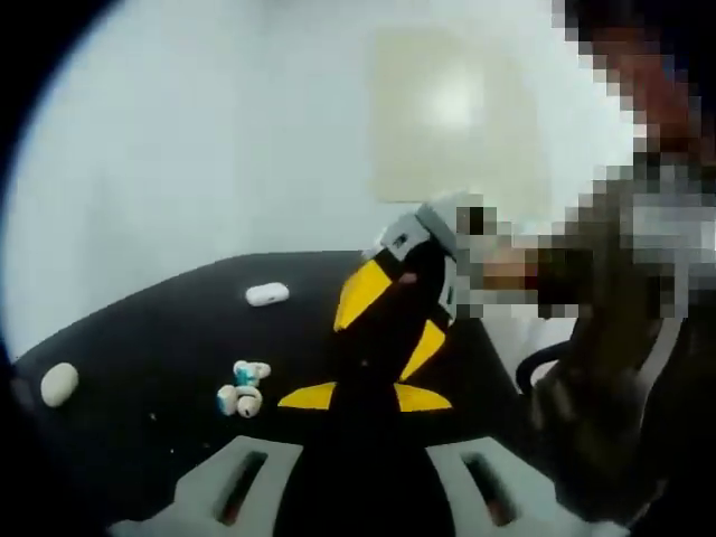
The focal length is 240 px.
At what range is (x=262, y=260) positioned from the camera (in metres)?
0.65

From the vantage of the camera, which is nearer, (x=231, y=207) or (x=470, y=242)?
(x=470, y=242)

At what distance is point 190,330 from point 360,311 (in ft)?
0.71

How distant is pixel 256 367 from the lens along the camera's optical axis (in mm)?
142

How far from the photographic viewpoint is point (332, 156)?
663 mm

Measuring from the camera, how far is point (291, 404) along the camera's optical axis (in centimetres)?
8.1

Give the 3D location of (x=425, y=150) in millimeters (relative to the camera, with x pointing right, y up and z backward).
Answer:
(183, 374, -622)

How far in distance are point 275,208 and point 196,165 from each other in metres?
0.31

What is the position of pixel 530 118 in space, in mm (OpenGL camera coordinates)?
(543, 514, -496)

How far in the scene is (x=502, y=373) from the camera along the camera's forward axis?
0.447ft

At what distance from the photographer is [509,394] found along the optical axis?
0.11 m

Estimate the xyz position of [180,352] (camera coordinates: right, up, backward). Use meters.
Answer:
(-0.175, -0.074, -0.166)

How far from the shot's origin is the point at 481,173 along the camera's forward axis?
1.995 ft

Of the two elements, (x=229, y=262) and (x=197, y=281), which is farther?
(x=229, y=262)

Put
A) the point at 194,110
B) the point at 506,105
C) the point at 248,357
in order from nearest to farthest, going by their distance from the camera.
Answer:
the point at 248,357, the point at 194,110, the point at 506,105

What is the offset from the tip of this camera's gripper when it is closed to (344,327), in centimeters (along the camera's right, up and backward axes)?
(-0.8, 2.3, 0.1)

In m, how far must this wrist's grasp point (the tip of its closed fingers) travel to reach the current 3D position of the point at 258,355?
0.10

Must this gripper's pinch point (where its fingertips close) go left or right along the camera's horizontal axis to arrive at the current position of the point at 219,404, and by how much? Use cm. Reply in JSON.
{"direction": "left", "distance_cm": 8.1}

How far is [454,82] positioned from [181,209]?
35.82 inches

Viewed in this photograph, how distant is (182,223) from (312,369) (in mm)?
633

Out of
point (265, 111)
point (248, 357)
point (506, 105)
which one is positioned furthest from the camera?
point (265, 111)

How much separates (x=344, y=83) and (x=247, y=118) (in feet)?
1.17

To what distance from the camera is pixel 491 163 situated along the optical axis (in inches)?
23.21

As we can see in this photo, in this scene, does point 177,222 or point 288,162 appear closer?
point 177,222

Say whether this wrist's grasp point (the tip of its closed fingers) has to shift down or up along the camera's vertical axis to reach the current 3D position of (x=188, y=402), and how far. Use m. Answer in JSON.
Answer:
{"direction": "down", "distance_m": 0.035}

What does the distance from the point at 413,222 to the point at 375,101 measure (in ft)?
2.08

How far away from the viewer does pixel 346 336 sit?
0.13m
